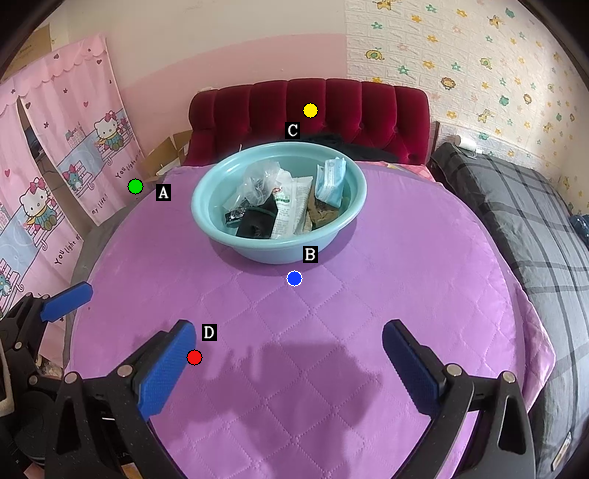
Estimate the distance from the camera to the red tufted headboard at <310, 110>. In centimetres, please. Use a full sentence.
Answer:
By my estimate, the red tufted headboard at <310, 110> is 95.5 cm from the camera.
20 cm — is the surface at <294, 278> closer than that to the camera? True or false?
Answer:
False
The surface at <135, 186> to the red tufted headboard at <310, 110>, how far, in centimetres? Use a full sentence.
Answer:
From the surface at <135, 186> to the red tufted headboard at <310, 110> it is 121.4 cm.
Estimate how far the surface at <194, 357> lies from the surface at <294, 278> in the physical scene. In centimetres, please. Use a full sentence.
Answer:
The straight-line distance between the surface at <294, 278> and the surface at <194, 357> is 18.5 cm.
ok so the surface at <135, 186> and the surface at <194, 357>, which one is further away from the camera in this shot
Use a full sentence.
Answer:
Of the surface at <135, 186> and the surface at <194, 357>, the one farther from the camera is the surface at <135, 186>.
